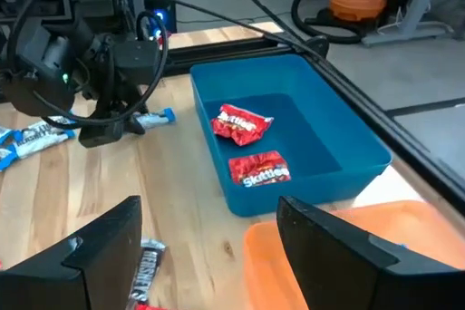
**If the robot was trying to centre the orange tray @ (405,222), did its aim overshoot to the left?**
yes

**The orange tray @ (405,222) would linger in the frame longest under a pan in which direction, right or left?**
right

